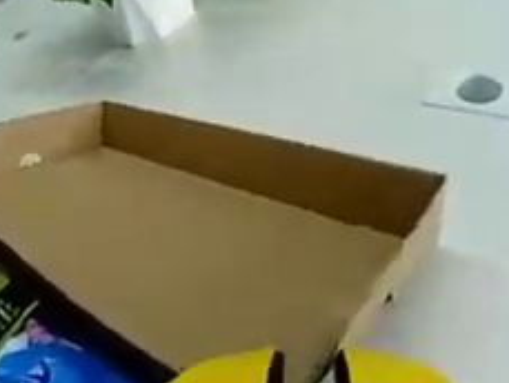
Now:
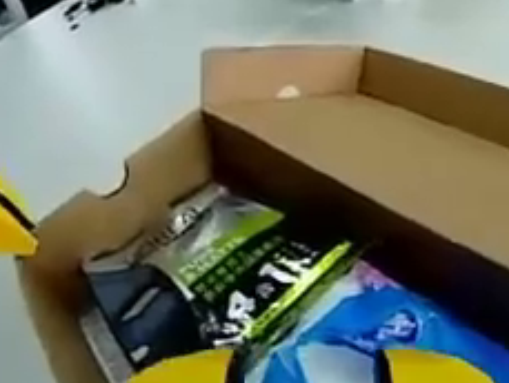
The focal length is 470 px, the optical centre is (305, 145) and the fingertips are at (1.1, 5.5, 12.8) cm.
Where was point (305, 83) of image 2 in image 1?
[47, 148]
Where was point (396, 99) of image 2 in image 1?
[133, 148]
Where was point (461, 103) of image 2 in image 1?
[178, 146]
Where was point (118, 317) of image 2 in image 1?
out of view
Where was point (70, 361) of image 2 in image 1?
out of view
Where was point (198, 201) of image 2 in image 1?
out of view
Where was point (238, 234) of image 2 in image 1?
out of view
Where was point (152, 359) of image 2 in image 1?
out of view
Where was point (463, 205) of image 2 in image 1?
[144, 253]
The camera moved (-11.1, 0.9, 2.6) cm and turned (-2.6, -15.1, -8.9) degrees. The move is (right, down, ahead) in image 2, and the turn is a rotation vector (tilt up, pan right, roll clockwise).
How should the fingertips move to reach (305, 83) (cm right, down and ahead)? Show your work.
Same point in image 1: (47, 148)
Lens distortion: too large to triangulate
Depth: about 35.5 cm
Right of the camera = (x - centre x) * depth / focal length = (305 - 305) * 35.5 / 470 = 0.0 cm
Down from the camera = (y - centre y) * depth / focal length = (83 - 145) * 35.5 / 470 = -4.7 cm
Offset = (right, down, depth) - fingertips = (0.0, -4.7, 35.5) - (1.1, 5.5, 12.8) = (-1.1, -10.2, 22.7) cm
Would closing now pinch that exact spot? no
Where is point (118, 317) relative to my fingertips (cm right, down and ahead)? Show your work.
Same point in image 1: out of view, so can't triangulate
Depth: about 22.2 cm
Right of the camera: about -9.8 cm
Down from the camera: about 9.1 cm
Offset = (right, down, depth) - fingertips = (-9.8, 9.1, 22.2) - (1.1, 5.5, 12.8) = (-10.9, 3.6, 9.4) cm
Would closing now pinch that exact spot? no
